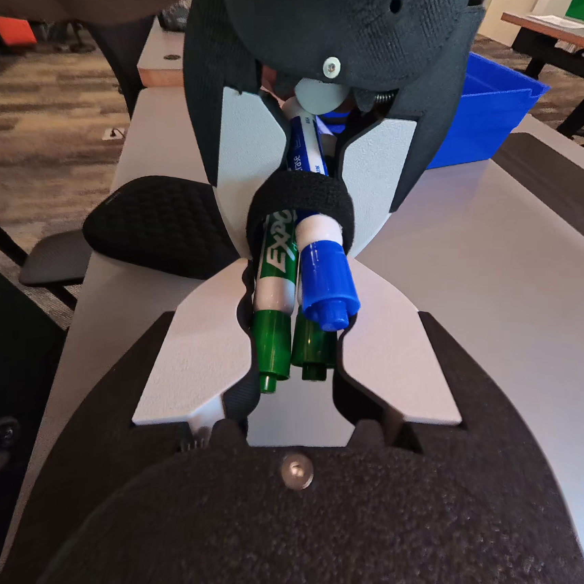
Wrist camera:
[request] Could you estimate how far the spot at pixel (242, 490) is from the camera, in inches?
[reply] It's 1.9 in away.
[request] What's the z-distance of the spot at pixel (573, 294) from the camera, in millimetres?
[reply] That's 272 mm.
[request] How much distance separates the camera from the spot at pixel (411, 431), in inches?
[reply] Estimated at 2.4 in.
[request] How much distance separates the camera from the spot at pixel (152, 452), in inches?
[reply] Somewhere near 2.3 in.
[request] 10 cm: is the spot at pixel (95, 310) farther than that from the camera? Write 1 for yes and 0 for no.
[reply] 1
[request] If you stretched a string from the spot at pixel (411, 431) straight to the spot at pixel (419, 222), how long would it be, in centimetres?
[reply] About 31.8 cm, straight-line.
